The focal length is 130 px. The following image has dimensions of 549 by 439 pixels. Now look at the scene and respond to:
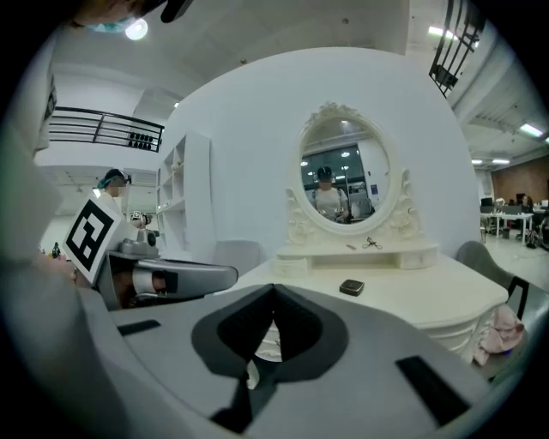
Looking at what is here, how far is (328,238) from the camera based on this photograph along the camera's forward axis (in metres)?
0.54

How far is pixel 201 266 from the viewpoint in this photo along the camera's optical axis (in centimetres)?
11.7

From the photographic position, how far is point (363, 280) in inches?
14.08

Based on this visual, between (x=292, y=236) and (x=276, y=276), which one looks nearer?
(x=276, y=276)

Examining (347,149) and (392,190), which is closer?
(392,190)

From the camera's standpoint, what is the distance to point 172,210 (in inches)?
38.25

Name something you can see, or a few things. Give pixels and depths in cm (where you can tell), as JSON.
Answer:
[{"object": "oval mirror", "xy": [346, 177]}, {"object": "eyelash curler", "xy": [371, 244], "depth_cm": 42.3}, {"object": "compact", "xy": [351, 288], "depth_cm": 32.2}]

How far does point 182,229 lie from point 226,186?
2.208 feet

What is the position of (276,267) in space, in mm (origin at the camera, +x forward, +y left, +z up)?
(512, -3, -190)

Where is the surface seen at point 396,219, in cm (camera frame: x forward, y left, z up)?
(39.6, -46.9, 0.3)

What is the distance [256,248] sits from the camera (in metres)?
0.75

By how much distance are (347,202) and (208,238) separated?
902 mm

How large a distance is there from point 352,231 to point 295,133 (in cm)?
54.6

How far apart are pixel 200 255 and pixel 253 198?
21.39 inches

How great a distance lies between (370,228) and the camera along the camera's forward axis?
0.44 meters

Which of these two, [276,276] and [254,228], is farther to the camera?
[254,228]

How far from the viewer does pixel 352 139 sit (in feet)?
1.57

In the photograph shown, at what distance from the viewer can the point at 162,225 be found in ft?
3.35
